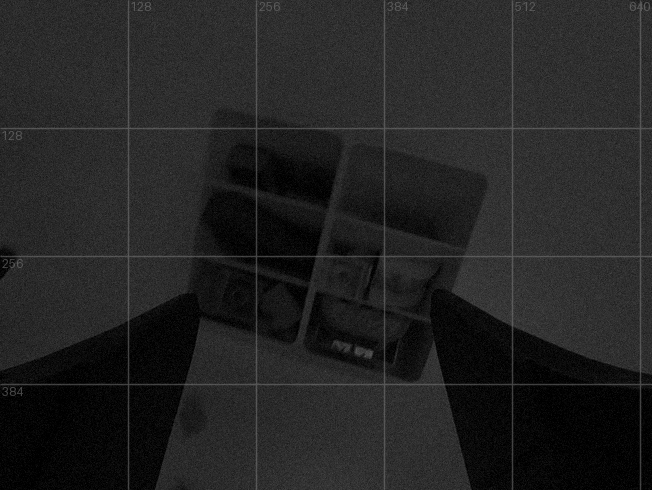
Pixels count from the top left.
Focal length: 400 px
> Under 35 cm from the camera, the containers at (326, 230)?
Yes
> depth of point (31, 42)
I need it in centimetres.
43.4 cm
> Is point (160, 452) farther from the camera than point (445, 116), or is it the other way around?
Point (445, 116)
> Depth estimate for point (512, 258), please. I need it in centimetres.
37.9 cm
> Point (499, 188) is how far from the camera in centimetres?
39.3 cm
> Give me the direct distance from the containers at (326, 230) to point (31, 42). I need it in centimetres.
41.7 cm
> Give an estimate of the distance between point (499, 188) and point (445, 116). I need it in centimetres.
9.0 cm
